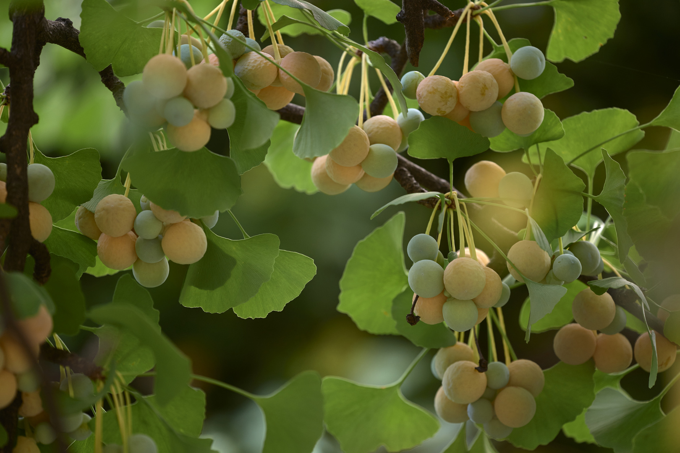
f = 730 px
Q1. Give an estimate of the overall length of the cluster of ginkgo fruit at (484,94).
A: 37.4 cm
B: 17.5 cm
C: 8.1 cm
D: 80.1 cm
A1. C

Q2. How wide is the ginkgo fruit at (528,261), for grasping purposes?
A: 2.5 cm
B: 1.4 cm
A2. A

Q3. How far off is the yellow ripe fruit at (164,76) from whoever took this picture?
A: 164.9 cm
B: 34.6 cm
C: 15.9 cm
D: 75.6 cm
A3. B

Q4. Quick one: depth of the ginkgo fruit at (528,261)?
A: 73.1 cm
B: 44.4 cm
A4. B

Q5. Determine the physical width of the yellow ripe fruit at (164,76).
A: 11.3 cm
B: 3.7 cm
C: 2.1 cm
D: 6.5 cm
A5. C

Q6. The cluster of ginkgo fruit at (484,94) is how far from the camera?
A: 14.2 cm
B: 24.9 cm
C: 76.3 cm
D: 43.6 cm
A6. D

